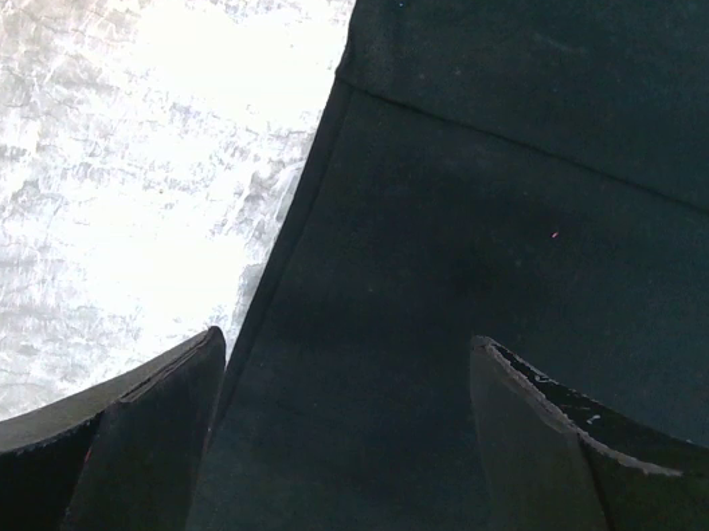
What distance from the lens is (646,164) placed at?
0.669 ft

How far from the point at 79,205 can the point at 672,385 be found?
25.7 cm

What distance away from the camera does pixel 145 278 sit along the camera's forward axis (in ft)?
0.681

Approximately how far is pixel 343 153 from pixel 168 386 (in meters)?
0.118

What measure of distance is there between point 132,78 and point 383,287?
12.1 cm

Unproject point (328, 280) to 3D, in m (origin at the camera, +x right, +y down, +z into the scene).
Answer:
(-0.010, 0.006, 0.210)

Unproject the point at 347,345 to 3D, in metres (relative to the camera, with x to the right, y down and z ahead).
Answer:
(-0.003, 0.033, 0.216)

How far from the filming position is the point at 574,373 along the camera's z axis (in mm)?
223

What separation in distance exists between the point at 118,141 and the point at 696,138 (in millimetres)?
221

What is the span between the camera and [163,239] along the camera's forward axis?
205 mm

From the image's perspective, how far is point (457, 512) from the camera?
0.236m

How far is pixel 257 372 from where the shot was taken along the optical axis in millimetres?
217

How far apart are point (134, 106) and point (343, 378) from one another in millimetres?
132

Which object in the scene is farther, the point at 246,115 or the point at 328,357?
the point at 328,357

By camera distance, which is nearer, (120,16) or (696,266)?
(120,16)

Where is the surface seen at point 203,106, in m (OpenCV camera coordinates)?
(-0.055, -0.058, 0.195)

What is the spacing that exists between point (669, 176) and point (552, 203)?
0.048m

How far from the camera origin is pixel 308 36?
191 millimetres

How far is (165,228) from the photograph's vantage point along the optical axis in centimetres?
20.4

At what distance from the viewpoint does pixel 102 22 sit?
7.37 inches
